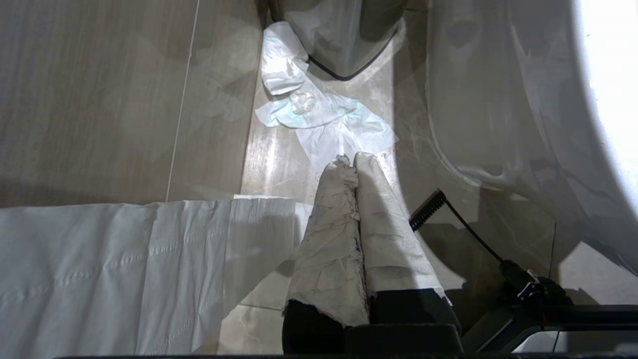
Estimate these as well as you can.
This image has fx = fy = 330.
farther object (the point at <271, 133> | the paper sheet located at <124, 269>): The point at <271, 133>.
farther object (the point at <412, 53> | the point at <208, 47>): The point at <412, 53>.
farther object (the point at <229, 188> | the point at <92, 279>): The point at <229, 188>.
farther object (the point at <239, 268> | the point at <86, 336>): The point at <239, 268>.
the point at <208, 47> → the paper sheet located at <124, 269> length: 35cm.
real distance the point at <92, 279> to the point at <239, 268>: 19cm.
